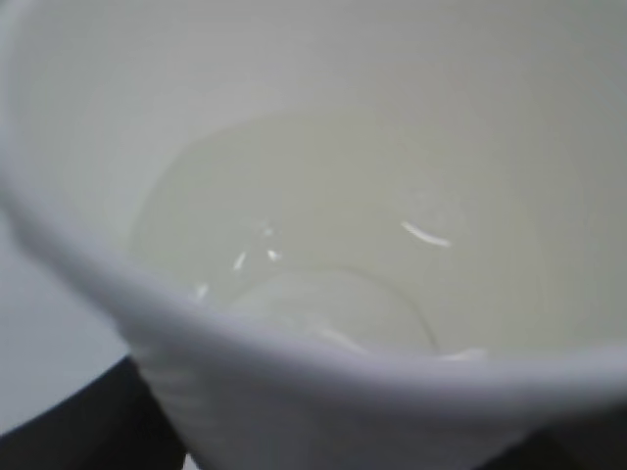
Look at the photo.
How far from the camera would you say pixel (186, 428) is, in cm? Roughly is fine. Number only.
10

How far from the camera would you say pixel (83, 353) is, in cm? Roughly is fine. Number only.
25

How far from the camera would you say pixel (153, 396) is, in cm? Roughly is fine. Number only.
8

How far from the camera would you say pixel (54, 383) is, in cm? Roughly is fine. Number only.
24

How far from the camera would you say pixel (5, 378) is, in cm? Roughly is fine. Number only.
24

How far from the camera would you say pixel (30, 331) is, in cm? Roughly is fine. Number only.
26

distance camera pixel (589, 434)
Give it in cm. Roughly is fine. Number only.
7

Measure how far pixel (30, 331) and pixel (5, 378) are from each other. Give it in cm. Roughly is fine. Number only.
3

